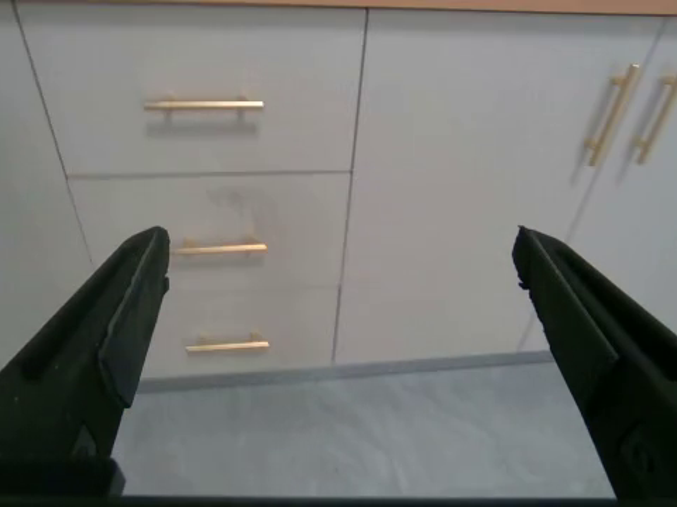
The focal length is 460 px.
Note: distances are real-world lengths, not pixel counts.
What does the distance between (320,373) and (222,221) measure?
0.472 m

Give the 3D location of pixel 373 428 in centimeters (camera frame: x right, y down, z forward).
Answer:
(7.1, 37.1, 97.0)

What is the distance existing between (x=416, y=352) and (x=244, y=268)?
46.0cm

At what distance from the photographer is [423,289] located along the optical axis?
2.982 ft

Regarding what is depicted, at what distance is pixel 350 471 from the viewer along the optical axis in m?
0.900

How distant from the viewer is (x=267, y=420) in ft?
3.139

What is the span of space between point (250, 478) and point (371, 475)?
23.6 centimetres

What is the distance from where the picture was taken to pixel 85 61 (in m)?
0.540

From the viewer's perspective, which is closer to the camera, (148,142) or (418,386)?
(148,142)

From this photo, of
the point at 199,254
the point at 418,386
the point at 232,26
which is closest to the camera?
the point at 232,26

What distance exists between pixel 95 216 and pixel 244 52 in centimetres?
33.3

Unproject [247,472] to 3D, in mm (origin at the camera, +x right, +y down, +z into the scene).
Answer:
(-177, 425, 874)

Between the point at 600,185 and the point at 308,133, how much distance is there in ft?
1.724

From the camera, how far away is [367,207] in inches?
29.94

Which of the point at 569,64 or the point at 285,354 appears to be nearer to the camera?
the point at 569,64

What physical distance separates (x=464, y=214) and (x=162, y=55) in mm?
539

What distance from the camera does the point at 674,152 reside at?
2.607ft

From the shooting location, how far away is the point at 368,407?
1004mm

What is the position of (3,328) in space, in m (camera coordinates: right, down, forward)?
(-0.605, 0.137, 0.784)

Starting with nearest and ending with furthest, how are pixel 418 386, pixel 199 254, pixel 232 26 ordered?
pixel 232 26 → pixel 199 254 → pixel 418 386

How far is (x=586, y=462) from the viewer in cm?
96.2

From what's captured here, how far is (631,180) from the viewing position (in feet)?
2.697
